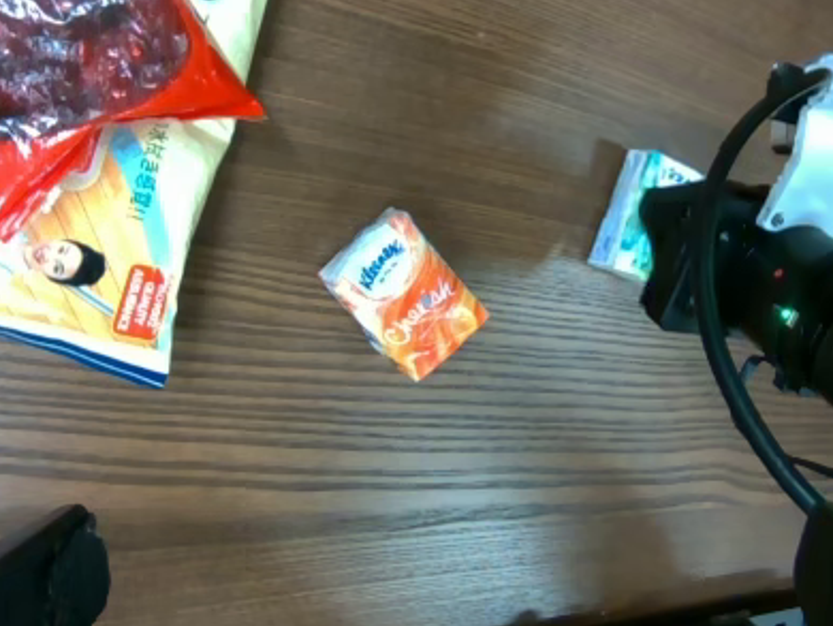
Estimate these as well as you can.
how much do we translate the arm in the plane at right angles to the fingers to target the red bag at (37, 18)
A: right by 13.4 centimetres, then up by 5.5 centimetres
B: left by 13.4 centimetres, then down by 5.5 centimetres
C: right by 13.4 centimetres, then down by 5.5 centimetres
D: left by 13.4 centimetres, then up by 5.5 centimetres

D

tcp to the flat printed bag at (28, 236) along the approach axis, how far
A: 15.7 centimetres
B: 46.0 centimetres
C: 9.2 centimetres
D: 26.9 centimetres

A

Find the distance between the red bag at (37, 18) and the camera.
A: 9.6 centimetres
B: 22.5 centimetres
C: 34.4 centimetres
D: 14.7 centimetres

B

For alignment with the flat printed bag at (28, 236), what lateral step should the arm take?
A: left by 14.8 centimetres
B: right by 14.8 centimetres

A

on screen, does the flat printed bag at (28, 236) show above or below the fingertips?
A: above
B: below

A

